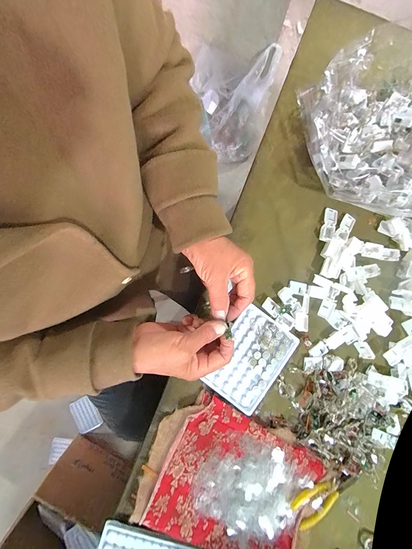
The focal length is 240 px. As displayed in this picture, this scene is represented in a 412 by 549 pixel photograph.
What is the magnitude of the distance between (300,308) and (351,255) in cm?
11.5

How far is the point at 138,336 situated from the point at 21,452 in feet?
4.351

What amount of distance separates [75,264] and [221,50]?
1.134 metres

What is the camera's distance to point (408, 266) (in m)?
0.379

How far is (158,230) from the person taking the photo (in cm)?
39.1

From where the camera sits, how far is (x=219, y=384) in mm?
346

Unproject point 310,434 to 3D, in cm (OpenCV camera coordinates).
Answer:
(14.6, 22.3, 34.0)

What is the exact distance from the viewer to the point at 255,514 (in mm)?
311

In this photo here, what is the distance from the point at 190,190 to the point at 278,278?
199 mm

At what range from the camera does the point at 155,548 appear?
0.309 meters

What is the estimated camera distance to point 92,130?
0.188m

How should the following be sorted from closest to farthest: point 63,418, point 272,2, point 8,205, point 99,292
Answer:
1. point 8,205
2. point 99,292
3. point 272,2
4. point 63,418

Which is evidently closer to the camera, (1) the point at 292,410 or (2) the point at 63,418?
(1) the point at 292,410

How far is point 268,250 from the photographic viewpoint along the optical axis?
0.384 meters

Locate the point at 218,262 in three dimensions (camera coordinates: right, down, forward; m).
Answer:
(0.013, -0.013, 0.273)

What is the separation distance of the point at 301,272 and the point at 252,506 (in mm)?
323

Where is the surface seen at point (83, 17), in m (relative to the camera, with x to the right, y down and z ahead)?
(-0.072, -0.151, 0.142)

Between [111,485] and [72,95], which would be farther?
[111,485]

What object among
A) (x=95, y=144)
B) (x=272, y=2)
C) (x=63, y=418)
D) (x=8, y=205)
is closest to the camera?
(x=8, y=205)

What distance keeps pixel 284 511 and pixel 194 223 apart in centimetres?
38.5

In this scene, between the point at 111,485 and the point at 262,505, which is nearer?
the point at 262,505

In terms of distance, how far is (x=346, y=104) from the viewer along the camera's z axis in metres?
0.356

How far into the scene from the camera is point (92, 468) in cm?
83.9
